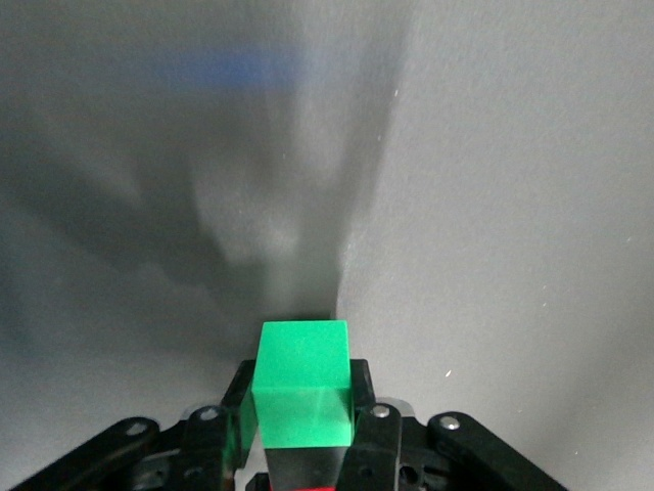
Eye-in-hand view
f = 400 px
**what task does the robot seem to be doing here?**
it seems to be picking up or placing a block with its gripper.

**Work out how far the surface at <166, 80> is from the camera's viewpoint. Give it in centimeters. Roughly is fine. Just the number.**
12

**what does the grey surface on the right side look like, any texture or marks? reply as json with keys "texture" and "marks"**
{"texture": "fine and slightly grainy", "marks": "a few tiny pale specks"}

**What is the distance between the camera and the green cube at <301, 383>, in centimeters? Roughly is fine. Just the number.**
14

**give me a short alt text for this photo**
black robot gripper holding a green cube

